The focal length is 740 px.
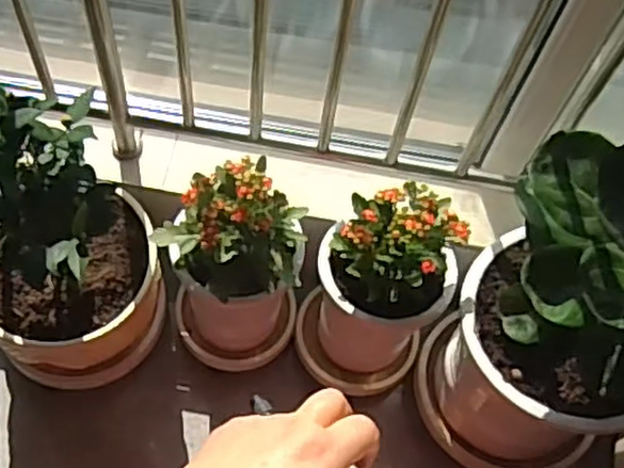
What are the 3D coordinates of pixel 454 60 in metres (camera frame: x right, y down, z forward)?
(0.267, -0.329, 1.452)

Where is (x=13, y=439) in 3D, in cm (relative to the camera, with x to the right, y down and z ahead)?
(-59.1, 40.8, 140.1)

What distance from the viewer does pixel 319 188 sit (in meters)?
1.376

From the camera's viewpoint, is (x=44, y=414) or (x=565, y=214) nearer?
(x=565, y=214)

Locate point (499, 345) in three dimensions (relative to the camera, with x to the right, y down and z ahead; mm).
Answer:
(276, 167, 1129)

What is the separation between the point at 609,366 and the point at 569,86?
43.0 cm

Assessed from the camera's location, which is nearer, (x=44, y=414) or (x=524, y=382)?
(x=524, y=382)

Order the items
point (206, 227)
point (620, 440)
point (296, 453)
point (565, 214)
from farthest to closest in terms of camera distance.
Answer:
point (620, 440), point (206, 227), point (565, 214), point (296, 453)

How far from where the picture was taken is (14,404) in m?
1.425

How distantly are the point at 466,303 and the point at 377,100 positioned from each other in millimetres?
383

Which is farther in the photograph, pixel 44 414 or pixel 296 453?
pixel 44 414

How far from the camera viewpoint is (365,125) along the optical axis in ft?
4.213

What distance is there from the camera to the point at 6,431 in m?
1.404

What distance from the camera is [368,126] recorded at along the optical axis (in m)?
1.284

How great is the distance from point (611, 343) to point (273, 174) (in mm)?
661

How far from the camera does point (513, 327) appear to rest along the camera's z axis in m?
1.107

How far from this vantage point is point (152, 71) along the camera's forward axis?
1.427 metres

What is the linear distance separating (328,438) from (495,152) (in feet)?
3.191

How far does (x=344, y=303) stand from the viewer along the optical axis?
1.200 metres

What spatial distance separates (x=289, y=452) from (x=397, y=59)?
3.510ft

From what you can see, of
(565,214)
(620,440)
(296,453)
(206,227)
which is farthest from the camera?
(620,440)

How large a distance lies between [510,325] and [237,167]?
465mm

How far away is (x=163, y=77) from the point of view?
1447mm
